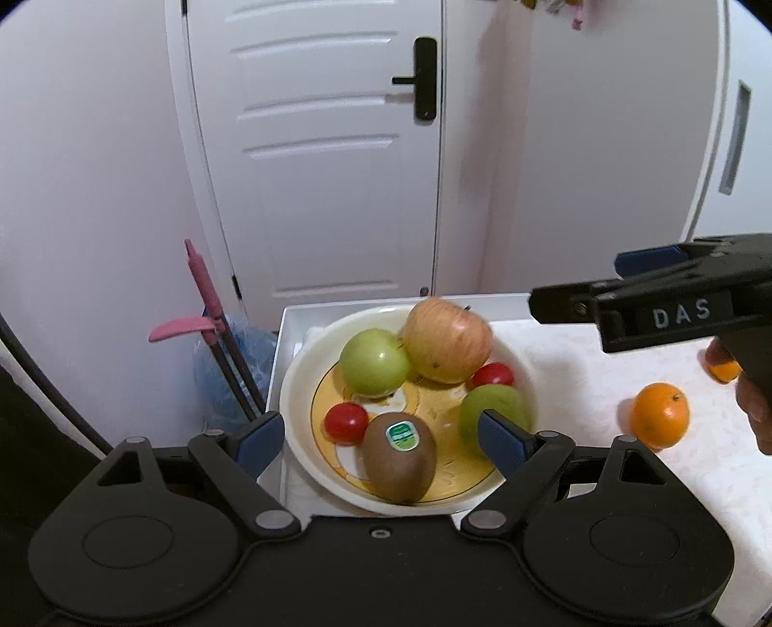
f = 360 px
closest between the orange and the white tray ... The orange.
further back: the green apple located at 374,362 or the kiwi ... The green apple.
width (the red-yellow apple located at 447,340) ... 7.1 centimetres.
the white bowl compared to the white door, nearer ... The white bowl.
